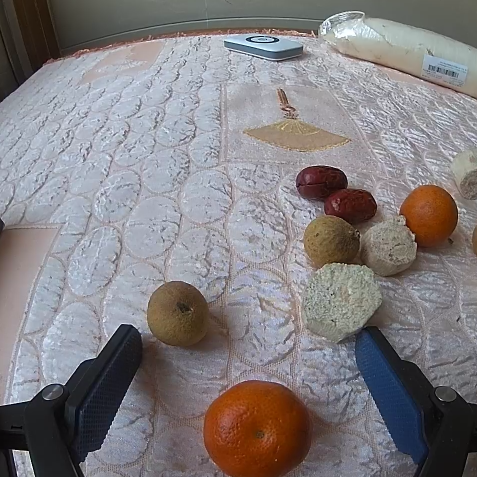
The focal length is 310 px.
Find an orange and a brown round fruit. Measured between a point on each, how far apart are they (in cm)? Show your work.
Orange: at (256, 430), depth ≈ 7.7 cm
Brown round fruit: at (178, 306), depth ≈ 10.6 cm
Difference in the image plane ≈ 4.1 cm
Depth difference = 10.6 - 7.7 = 2.9 cm
Straight-line distance = √(difference in the image plane² + depth difference²) = √(4.1² + 2.9²) = 5.0 cm
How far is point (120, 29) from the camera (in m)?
0.528
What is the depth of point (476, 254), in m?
0.141
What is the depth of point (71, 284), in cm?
13.4
